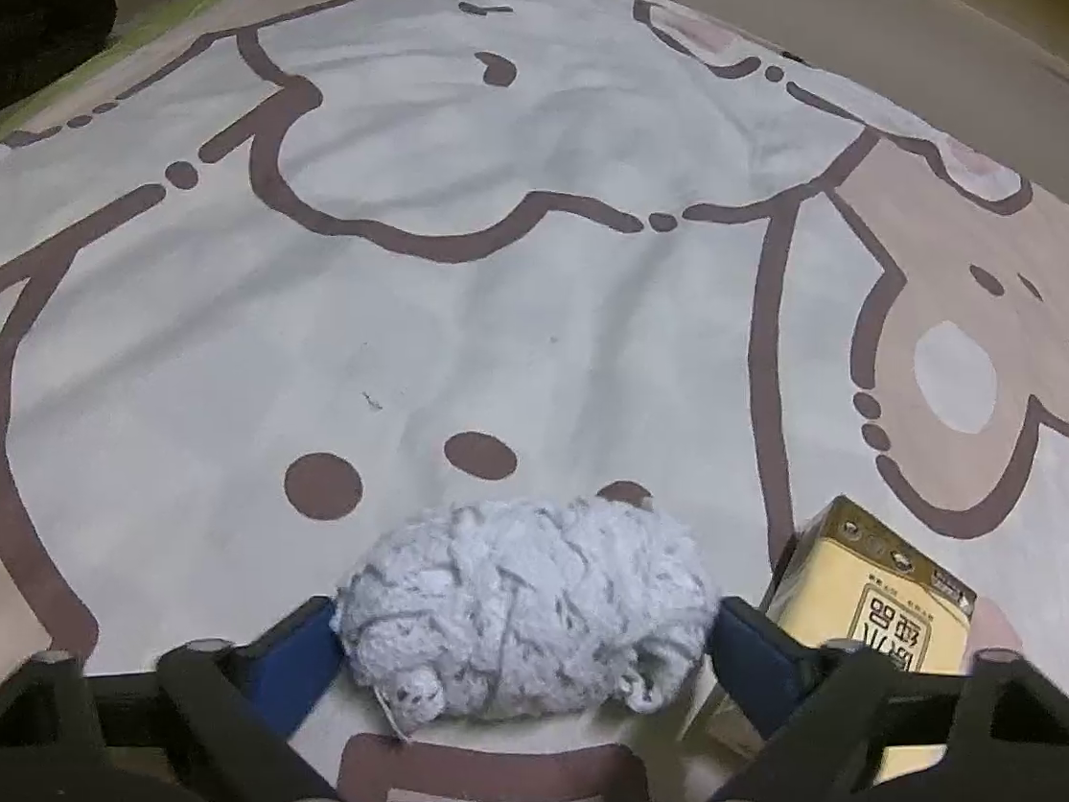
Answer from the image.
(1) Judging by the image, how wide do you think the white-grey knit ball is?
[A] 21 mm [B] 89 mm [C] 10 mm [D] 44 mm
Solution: D
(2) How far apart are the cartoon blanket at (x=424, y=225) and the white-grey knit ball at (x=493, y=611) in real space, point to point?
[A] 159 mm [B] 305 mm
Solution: A
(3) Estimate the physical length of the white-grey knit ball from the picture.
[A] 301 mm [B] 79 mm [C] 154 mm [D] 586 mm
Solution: B
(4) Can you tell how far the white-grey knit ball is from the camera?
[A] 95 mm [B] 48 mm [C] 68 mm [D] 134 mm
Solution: D
